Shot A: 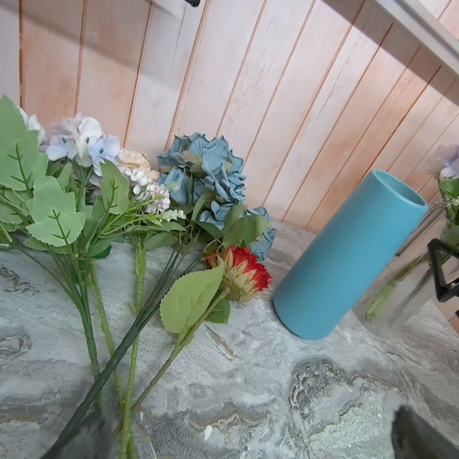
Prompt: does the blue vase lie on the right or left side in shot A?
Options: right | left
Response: right

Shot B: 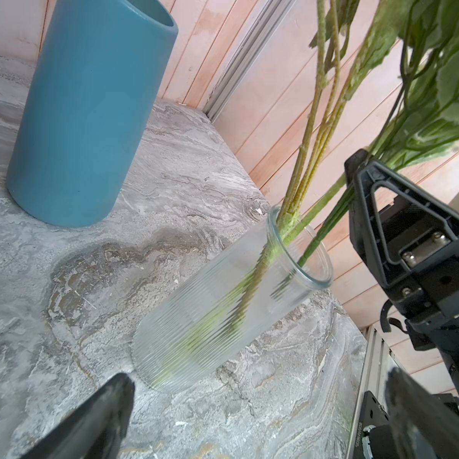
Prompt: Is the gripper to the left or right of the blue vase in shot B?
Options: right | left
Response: right

